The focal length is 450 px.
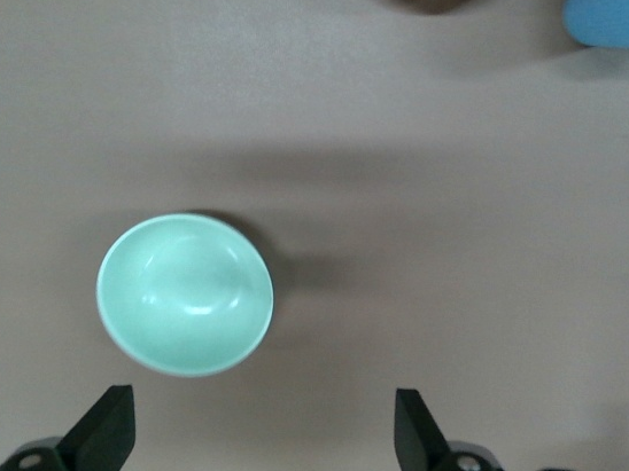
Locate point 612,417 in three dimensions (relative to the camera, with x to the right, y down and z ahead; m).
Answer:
(0.300, 0.184, 0.455)

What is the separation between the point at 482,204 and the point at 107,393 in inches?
12.95

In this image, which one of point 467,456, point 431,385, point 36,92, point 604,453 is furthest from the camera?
point 604,453

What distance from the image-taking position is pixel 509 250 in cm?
39.5

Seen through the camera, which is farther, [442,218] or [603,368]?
[603,368]

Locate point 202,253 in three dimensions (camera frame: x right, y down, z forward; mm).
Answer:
(-95, 16, 373)

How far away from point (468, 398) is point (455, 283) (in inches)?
4.96

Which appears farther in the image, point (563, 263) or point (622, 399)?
point (622, 399)

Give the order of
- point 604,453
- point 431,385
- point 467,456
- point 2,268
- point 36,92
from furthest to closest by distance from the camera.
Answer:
point 604,453 > point 431,385 > point 2,268 > point 36,92 > point 467,456

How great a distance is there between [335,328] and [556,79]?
0.28 m

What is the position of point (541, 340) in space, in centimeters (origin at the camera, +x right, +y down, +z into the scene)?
(21.3, 10.0, 42.4)

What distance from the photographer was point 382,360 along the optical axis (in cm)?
42.3

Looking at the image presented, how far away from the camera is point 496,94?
0.35m

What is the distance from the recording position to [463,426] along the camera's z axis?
450mm

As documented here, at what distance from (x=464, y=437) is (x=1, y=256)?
1.550 feet

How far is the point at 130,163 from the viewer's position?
358mm

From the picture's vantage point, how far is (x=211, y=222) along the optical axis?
0.33m

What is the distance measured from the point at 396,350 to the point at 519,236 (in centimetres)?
15.0

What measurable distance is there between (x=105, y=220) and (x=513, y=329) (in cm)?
38.1

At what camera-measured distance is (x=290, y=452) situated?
0.45 metres

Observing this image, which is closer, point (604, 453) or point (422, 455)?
point (422, 455)

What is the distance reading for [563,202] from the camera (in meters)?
0.38

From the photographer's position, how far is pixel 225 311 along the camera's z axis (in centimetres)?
38.8
